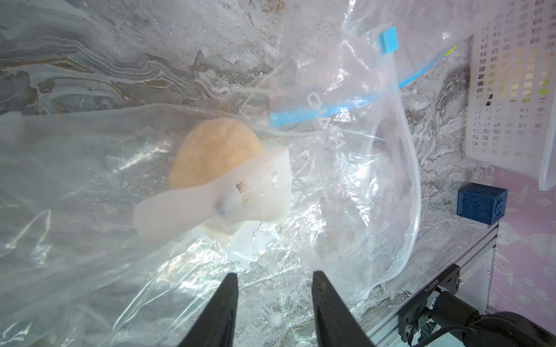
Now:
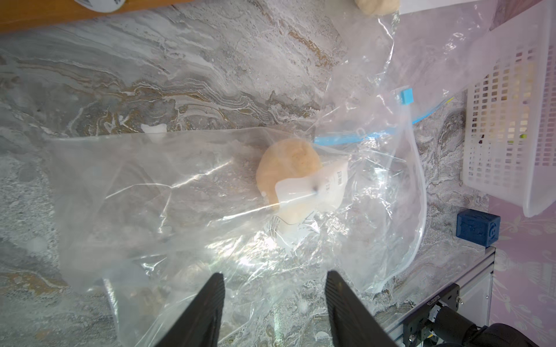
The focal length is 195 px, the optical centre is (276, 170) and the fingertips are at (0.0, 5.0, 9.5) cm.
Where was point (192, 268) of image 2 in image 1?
[110, 303]
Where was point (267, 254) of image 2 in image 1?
[218, 270]
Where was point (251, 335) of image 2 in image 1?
out of view
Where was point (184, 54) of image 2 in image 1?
out of view
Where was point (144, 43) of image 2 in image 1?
out of view
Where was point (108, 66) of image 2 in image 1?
out of view
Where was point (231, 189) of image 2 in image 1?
[152, 195]
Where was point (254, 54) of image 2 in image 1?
out of view
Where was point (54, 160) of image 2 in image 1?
out of view
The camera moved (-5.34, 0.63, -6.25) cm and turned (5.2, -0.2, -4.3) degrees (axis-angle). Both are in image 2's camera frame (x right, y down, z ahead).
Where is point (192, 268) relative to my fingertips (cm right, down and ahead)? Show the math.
Match in image 1: (110, 303)
Lens distortion: small
Corrected for the turn = (110, 303) rotated by (-5.2, 0.2, 4.3) degrees = (89, 316)
Parallax in x = 89 − 192 = -103 px
Pixels from centre = 89 − 276 = -187 px
Depth = (focal length × move right − pixels from centre × move ahead) ÷ parallax = (195 × (-5.34) − (-187) × (-6.25)) ÷ (-103) = (-1041.3 − 1168.75) ÷ (-103) = -2210.05 ÷ (-103) = 21.5 cm
Right of the camera ≈ -9.3 cm
Down from the camera ≈ 10.1 cm
Offset = (right, down, depth) − fingertips = (-9.3, 10.1, 21.5) − (0.0, 5.0, 9.5) = (-9.3, 5.1, 12.0) cm
Between the fingers? no
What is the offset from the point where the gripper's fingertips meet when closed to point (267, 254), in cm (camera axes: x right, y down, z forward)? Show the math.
Match in image 1: (218, 270)
Lens distortion: small
Corrected for the turn = (218, 270) rotated by (-5.2, 0.2, 4.3) degrees = (207, 288)
Parallax in x = 207 − 267 = -60 px
Pixels from centre = 207 − 276 = -69 px
Depth = (focal length × move right − pixels from centre × move ahead) ÷ parallax = (195 × (-5.34) − (-69) × (-6.25)) ÷ (-60) = (-1041.3 − 431.25) ÷ (-60) = -1472.55 ÷ (-60) = 24.5 cm
Right of the camera ≈ -1.1 cm
Down from the camera ≈ 10.0 cm
Offset = (right, down, depth) − fingertips = (-1.1, 10.0, 24.5) − (0.0, 5.0, 9.5) = (-1.1, 5.0, 15.0) cm
Between the fingers? no
